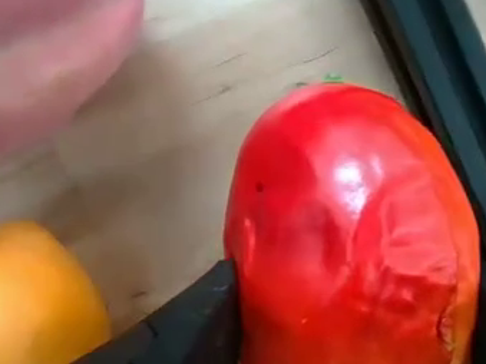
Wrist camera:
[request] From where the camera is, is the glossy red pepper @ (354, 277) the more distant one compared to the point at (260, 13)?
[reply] No.
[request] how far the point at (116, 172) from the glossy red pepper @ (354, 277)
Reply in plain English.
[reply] The segment joining the point at (116, 172) and the glossy red pepper @ (354, 277) has a length of 3.4 in.
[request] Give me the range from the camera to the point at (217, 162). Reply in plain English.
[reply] Relative to the camera, the point at (217, 162) sits at a depth of 5.5 in.
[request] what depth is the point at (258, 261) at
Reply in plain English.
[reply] The depth of the point at (258, 261) is 3.5 in.
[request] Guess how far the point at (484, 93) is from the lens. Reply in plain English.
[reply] The distance from the camera to the point at (484, 93) comes out to 4.9 in.
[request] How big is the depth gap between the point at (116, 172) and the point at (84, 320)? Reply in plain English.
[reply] The depth of the point at (116, 172) minus the depth of the point at (84, 320) comes out to 1.2 in.
